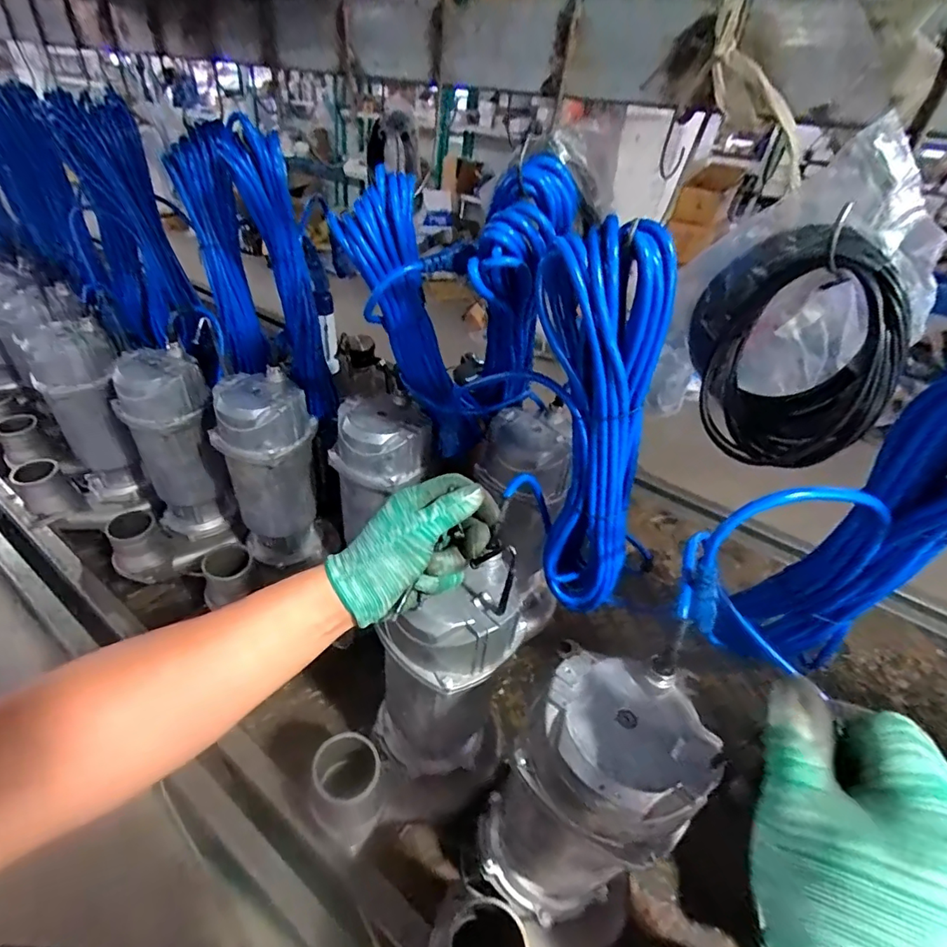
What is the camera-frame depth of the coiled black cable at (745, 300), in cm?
32.9
